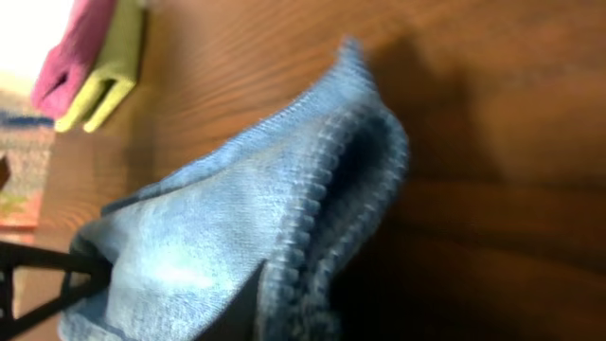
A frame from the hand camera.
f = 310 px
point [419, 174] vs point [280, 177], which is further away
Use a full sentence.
Of point [419, 174] and point [280, 177], the camera is farther from point [280, 177].

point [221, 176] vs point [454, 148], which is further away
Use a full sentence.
Of point [221, 176] and point [454, 148], the camera is farther from point [221, 176].

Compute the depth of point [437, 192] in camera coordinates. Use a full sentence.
The distance from the camera to point [437, 192] is 80 mm.

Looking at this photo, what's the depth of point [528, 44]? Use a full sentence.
Point [528, 44] lies at roughly 71 mm from the camera.

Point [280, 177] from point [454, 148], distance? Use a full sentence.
Point [454, 148] lies at a distance from point [280, 177] of about 55 mm.

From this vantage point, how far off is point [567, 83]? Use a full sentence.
From the look of it, point [567, 83] is 65 mm from the camera.

